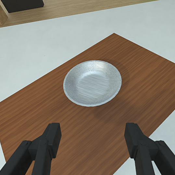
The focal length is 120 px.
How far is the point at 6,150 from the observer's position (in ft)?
0.579

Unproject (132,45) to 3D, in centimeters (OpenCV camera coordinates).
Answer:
(9.6, -9.0, 26.6)

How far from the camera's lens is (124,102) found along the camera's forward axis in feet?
0.625

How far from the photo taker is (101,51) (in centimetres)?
26.9

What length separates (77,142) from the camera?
167mm

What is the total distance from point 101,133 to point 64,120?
0.058m

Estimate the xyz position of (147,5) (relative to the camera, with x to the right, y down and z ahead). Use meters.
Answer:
(0.176, -0.241, 0.360)

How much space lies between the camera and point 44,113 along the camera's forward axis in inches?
7.91

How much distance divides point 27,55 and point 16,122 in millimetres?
167

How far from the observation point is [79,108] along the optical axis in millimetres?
197

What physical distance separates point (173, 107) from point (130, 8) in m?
0.322

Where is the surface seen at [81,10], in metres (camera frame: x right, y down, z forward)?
(-0.091, -1.127, 1.813)

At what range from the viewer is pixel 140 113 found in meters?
0.177

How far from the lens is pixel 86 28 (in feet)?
1.093

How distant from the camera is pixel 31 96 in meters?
0.227
